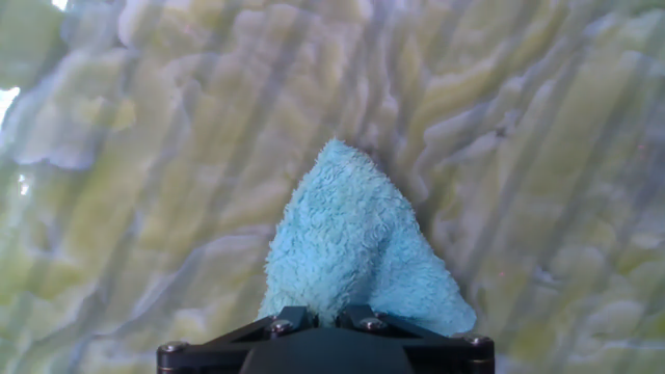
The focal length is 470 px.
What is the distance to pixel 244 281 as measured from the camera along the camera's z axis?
11.28 inches

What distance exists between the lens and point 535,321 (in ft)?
0.978

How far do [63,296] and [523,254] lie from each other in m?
0.281

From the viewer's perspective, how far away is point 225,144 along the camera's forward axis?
0.278 m

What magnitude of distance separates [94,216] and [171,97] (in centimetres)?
8.4

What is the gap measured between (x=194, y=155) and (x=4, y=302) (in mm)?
144

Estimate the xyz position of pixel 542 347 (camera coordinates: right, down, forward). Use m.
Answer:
(0.132, 0.105, 0.300)

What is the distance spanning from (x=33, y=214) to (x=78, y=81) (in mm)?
82

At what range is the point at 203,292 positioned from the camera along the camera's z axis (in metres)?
0.286

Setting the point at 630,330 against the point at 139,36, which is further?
the point at 630,330

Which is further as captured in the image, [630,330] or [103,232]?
[630,330]

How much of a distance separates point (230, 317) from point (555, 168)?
220mm

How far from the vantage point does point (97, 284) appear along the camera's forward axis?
28.2 centimetres

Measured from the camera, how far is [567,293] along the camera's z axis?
29.8cm

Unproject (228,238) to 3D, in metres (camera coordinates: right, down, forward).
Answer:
(-0.065, 0.034, 0.284)

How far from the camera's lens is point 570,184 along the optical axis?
0.958 ft

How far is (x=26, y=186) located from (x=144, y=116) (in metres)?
0.080

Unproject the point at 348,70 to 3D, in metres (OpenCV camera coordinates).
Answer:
(0.008, -0.067, 0.278)

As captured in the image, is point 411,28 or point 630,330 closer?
point 411,28

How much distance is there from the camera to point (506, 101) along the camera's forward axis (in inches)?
11.23

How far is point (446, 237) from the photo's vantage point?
0.291 metres
